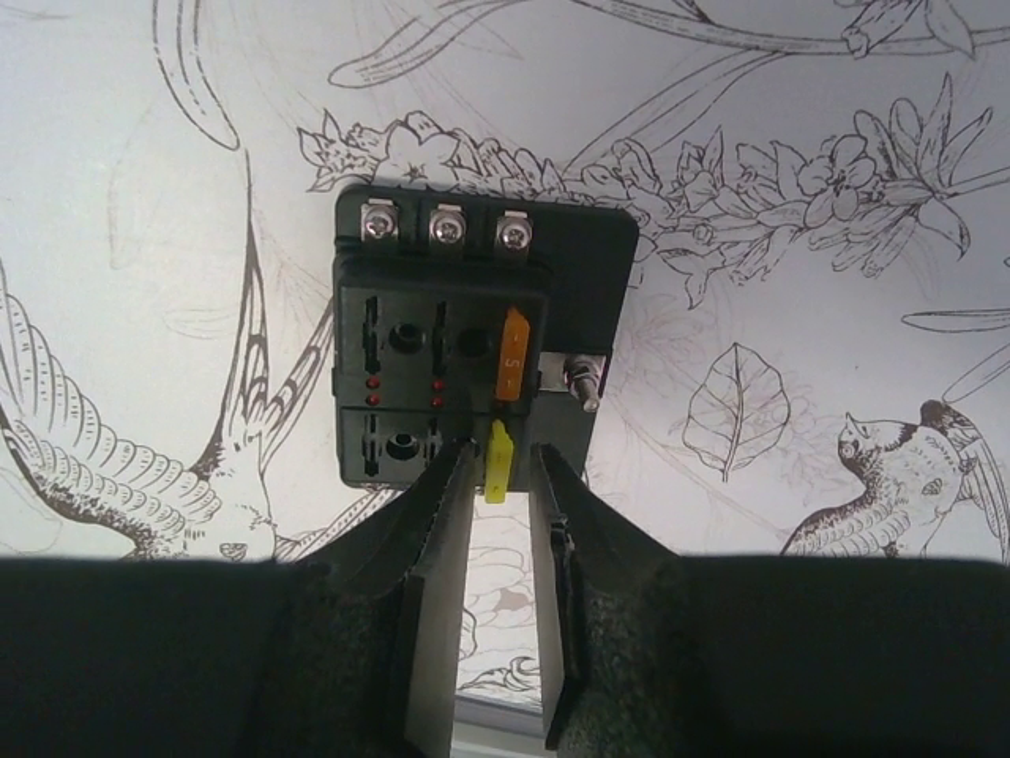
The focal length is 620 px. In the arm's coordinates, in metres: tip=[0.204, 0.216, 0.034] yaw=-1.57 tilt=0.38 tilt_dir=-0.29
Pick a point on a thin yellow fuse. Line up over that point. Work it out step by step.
Thin yellow fuse: pixel (499, 446)
Where the gripper would land: (485, 454)
Gap right in the image ≈ 0.003 m
Gap up in the image ≈ 0.002 m
Image right, in the arm's axes = (cos(yaw), sin(yaw)) = (cos(-1.57), sin(-1.57)) = (0.001, -1.000)
Image up, in the arm's axes = (-sin(yaw), cos(yaw)) = (1.000, 0.001)
Move = gap right · image right + gap up · image up = 0.003 · (0.001, -1.000) + 0.002 · (1.000, 0.001) = (0.002, -0.003) m
New position = tip + move = (0.204, 0.216) + (0.002, -0.003) = (0.206, 0.213) m
Length of the move = √(0.002² + (-0.003)²) = 0.004 m
Lined up before the move (within 0.02 m)? 0.004 < 0.02, so yes
